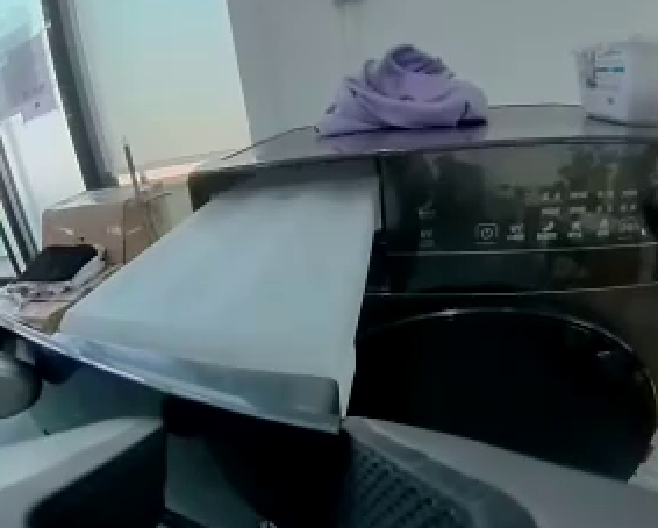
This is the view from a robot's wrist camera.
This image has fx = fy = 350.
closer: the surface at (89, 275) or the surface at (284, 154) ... The surface at (284, 154).
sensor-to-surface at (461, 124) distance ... 40 centimeters.
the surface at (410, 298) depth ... 33 centimeters.
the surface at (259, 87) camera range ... 100 centimeters.
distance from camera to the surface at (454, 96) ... 38 centimeters.
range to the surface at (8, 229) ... 162 centimeters.
